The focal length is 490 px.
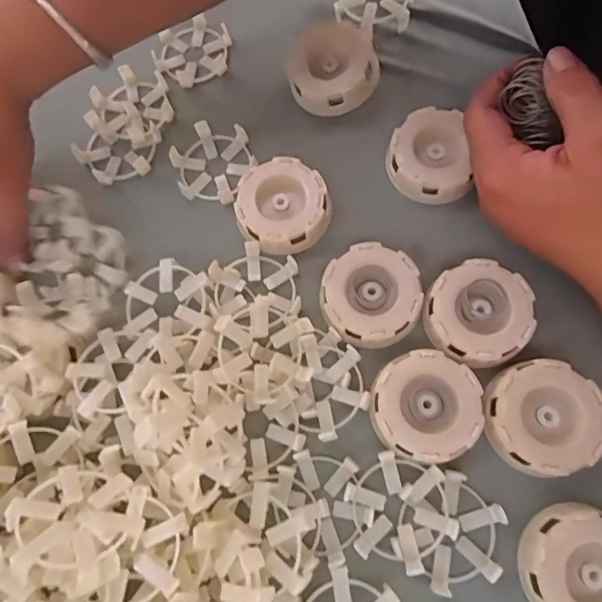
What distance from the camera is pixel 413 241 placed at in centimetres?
32.2

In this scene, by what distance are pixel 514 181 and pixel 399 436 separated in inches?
5.90

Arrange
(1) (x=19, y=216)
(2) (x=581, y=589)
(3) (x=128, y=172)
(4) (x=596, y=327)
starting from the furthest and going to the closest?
(3) (x=128, y=172) → (1) (x=19, y=216) → (4) (x=596, y=327) → (2) (x=581, y=589)

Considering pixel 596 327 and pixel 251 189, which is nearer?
pixel 596 327

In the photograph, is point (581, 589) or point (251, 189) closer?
point (581, 589)

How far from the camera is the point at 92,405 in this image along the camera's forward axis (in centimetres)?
27.7

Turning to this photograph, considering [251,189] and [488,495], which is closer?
[488,495]

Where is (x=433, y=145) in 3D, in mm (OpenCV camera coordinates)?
(89, -105, 323)

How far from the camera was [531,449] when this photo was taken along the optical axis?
0.261 meters

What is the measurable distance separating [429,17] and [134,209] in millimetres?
264

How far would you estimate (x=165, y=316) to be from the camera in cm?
30.6

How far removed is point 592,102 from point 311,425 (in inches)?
8.78

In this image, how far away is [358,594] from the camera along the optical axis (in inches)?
10.19

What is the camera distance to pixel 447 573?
0.261 meters

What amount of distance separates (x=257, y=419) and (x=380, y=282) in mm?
111

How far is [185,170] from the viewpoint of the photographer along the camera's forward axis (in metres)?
0.352

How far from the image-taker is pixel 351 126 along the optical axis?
35.5 centimetres

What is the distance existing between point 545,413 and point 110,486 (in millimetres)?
238

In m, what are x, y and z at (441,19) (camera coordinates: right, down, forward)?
(0.107, -0.213, 0.363)

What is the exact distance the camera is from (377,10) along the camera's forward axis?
13.98 inches

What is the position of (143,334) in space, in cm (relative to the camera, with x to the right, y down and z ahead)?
(-9.7, 2.1, 30.2)

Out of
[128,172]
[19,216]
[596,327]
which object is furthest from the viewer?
[128,172]
